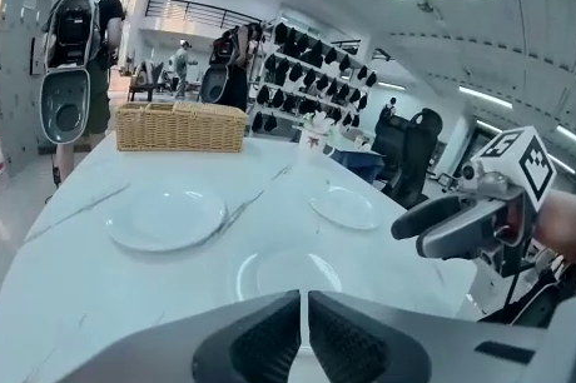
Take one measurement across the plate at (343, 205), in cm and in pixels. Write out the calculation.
Physical span: about 13.7 cm
Opposite edges: (318, 193), (378, 224)
Apparent span = sqrt((378 - 318)^2 + (224 - 193)^2) = 68 px
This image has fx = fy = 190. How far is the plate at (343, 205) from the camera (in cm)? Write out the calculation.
Depth = focal length * physical span / apparent span = 190 * 13.7 / 68 = 38.3 cm
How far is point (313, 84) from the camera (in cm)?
266.9
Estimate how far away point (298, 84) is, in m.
2.580
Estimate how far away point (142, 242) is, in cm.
16.7
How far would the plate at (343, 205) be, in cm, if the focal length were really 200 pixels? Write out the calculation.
Depth = focal length * physical span / apparent span = 200 * 13.7 / 68 = 40.3 cm
